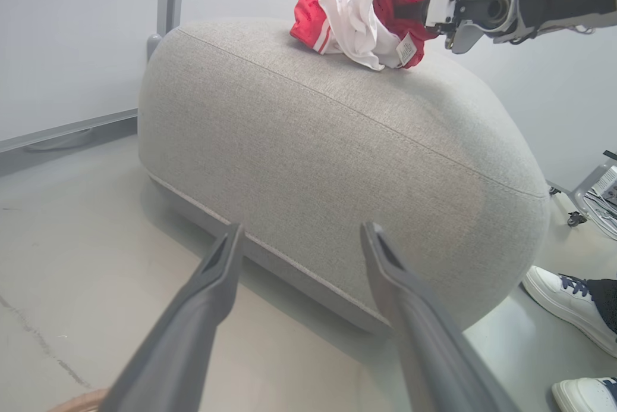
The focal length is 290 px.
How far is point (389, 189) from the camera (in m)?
0.30
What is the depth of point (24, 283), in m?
0.38
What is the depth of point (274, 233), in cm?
38.7
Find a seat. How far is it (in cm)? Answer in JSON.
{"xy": [343, 150], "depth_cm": 30.6}
